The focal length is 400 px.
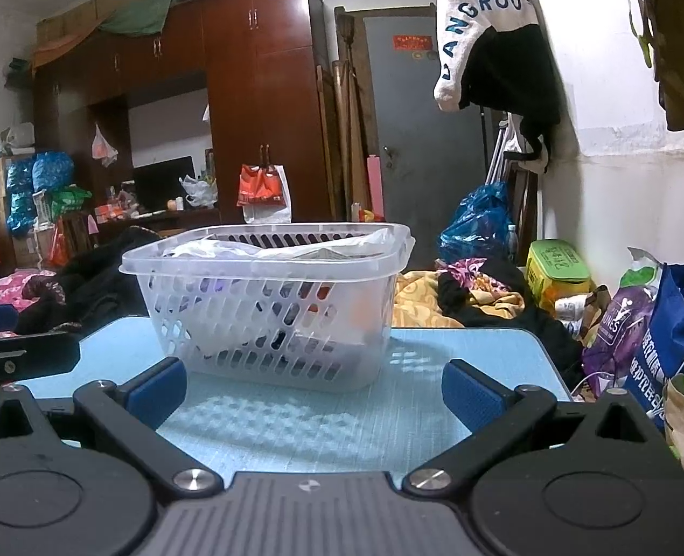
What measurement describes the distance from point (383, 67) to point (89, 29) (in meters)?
2.449

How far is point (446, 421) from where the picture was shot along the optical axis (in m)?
0.308

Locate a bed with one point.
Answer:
(432,300)

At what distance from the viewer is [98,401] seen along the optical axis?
2.97 inches

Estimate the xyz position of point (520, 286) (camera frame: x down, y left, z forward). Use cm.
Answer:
(2.9, -57.4, 120.5)

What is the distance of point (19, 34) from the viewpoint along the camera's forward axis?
8.196 ft

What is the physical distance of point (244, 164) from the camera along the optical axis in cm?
255.6

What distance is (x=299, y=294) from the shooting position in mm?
330

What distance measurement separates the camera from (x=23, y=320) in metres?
1.064

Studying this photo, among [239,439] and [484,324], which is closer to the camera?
[239,439]

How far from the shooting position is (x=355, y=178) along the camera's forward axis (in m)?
2.793

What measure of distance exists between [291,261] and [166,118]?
3.349 m

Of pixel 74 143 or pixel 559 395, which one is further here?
pixel 74 143

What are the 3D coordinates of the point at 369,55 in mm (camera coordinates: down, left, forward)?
(-1559, -217, 2528)

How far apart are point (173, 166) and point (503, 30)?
8.459 ft

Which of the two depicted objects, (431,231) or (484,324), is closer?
(484,324)

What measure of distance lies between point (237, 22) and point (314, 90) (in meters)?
0.769

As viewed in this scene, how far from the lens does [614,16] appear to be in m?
0.688
